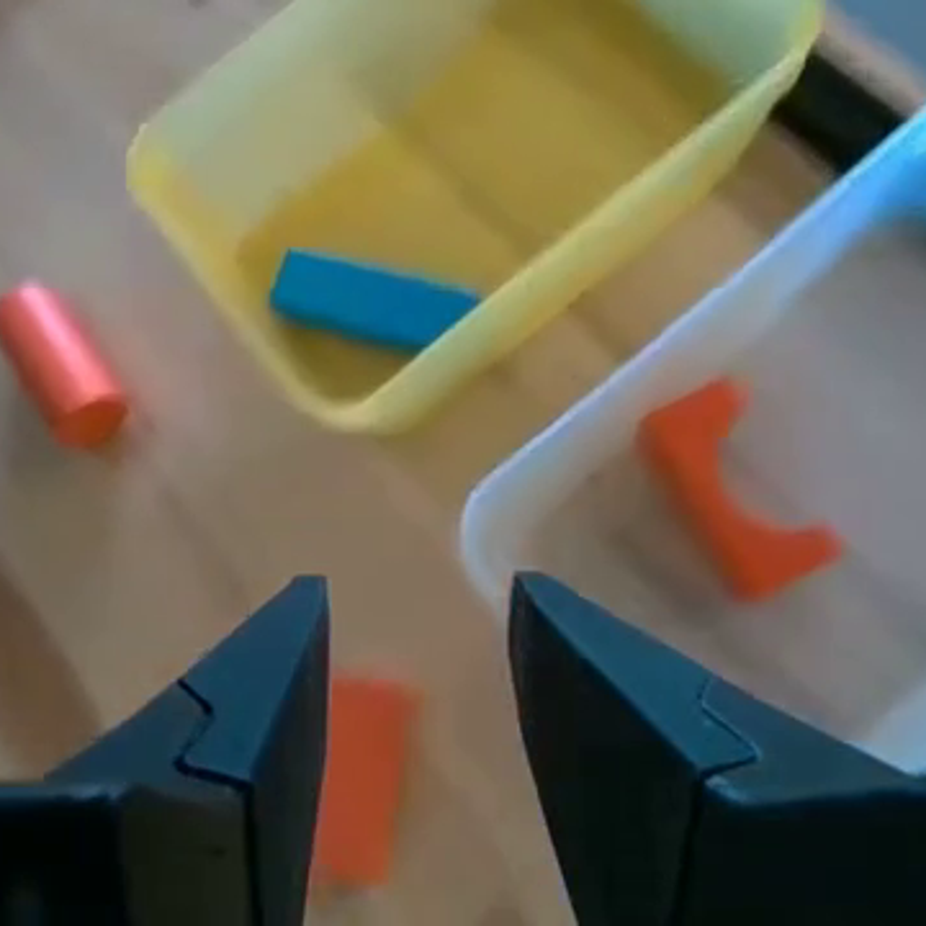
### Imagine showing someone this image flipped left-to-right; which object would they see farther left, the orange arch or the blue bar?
the orange arch

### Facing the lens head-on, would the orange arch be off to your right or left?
left

